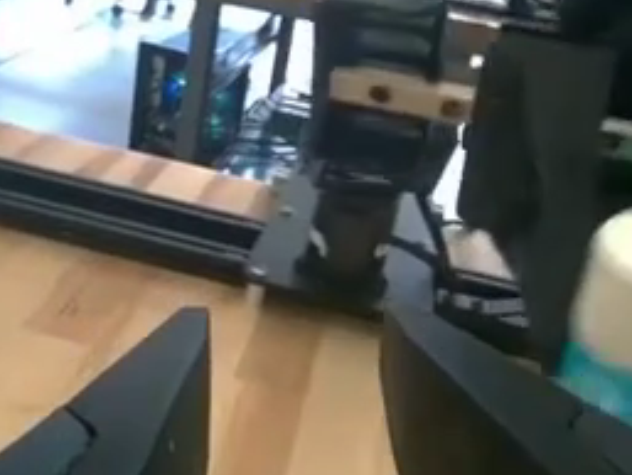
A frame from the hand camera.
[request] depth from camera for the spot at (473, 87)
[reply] 227mm
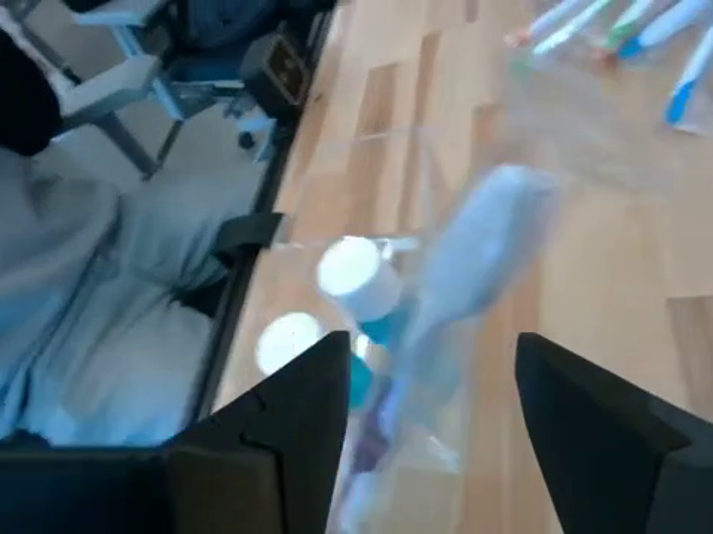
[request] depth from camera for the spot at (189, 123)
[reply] 2287mm
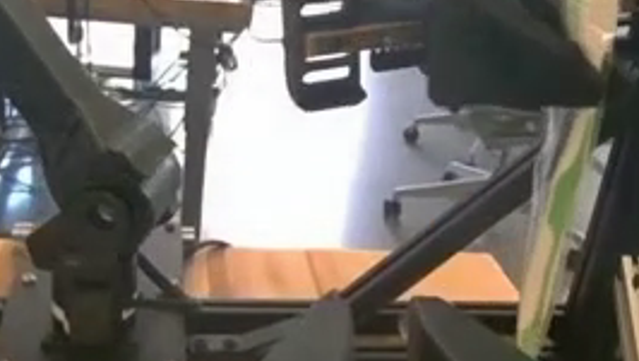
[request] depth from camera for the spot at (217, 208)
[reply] 2546mm
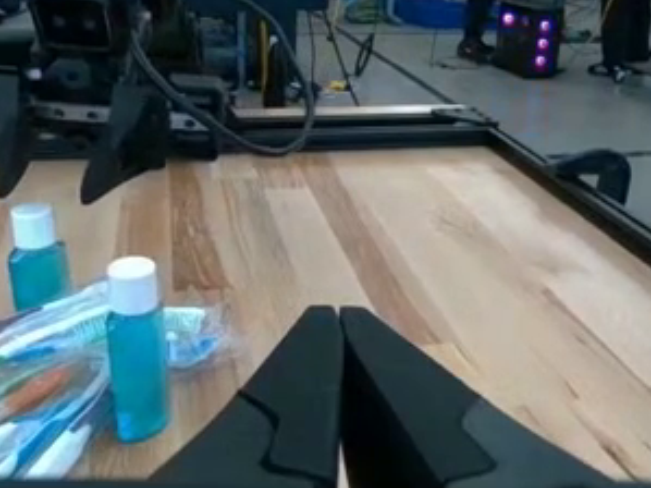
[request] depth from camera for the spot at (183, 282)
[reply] 501mm
